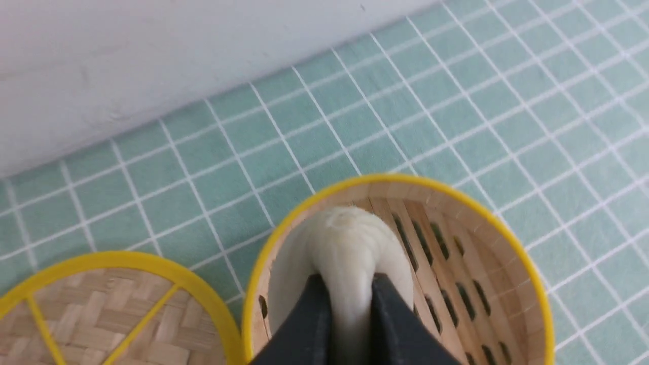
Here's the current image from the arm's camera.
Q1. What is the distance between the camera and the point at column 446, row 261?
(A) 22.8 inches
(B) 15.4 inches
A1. B

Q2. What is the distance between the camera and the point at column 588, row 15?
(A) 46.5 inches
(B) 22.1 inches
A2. B

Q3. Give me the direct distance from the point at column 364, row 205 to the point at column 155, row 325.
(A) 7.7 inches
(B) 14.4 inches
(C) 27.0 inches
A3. A

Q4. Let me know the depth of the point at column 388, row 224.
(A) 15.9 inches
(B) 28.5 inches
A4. A

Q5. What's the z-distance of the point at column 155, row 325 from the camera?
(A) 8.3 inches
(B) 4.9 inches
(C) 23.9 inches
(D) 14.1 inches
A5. D

